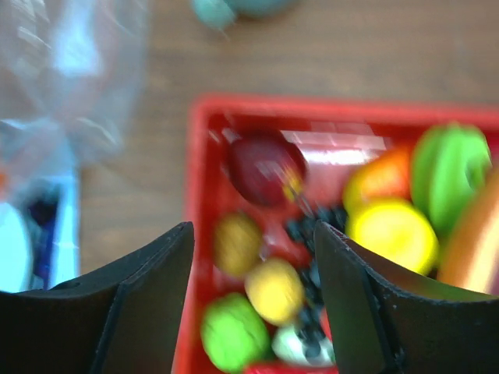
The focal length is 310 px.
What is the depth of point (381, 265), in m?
0.09
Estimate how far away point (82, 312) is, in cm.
5.5
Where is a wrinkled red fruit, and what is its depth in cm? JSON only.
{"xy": [266, 164], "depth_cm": 28.1}
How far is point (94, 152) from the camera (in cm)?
37.6
